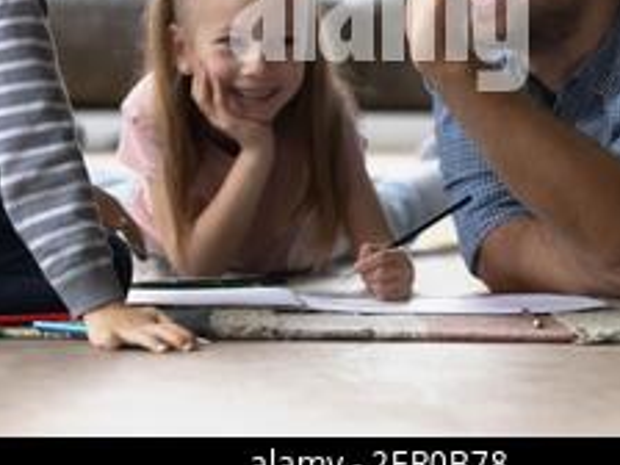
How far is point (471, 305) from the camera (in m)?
3.33
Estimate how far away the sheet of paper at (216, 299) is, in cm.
333.6
